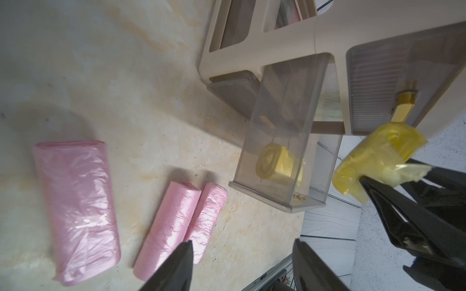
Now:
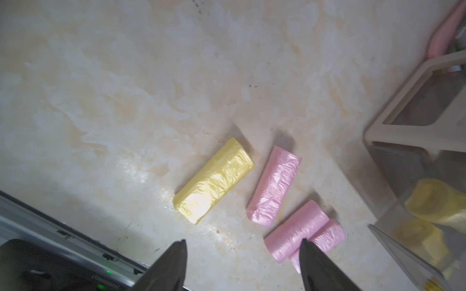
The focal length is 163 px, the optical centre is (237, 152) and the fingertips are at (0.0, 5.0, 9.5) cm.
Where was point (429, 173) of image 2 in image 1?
[261, 95]
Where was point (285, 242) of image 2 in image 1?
[159, 254]
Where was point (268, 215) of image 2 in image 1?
[100, 256]
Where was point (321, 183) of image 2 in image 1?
[177, 154]
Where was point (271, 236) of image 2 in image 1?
[140, 259]
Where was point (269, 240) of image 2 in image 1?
[139, 266]
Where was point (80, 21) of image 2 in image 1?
out of view
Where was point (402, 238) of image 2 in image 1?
[263, 172]
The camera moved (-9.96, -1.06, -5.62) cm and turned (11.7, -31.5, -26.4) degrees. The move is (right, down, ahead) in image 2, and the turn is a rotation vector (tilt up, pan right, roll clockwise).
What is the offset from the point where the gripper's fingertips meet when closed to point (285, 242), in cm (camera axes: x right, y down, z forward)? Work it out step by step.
In image 1: (159, 254)
Lens distortion: small
With the camera's turn undone = (159, 254) rotated by (-11.7, 31.5, 26.4) degrees = (206, 257)
Shift in x = 206 - 285 = -79 px
Pixels from centre = 206 - 237 = -31 px
Depth = (focal length * move right - pixels from centre * move ahead) / shift = (163 * (-9.96) - (-31) * (-5.62)) / (-79) = (-1623.48 - 174.22) / (-79) = -1797.7 / (-79) = 22.8 cm
Right of the camera ≈ 6.6 cm
Down from the camera ≈ 11.7 cm
Offset = (right, down, depth) - fingertips = (6.6, 11.7, 22.8) - (0.0, 5.0, 9.5) = (6.6, 6.7, 13.3) cm
Between the fingers? no
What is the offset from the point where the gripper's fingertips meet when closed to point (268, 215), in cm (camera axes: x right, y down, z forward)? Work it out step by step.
In image 1: (100, 256)
Lens distortion: small
With the camera's turn undone = (100, 256) rotated by (-11.7, 31.5, 26.4) degrees = (174, 225)
Shift in x = 174 - 268 = -94 px
Pixels from centre = 174 - 237 = -63 px
Depth = (focal length * move right - pixels from centre * move ahead) / shift = (163 * (-9.96) - (-63) * (-5.62)) / (-94) = (-1623.48 - 354.06) / (-94) = -1977.54 / (-94) = 21.0 cm
Right of the camera ≈ 3.9 cm
Down from the camera ≈ 7.6 cm
Offset = (right, down, depth) - fingertips = (3.9, 7.6, 21.0) - (0.0, 5.0, 9.5) = (3.9, 2.6, 11.5) cm
Between the fingers? no
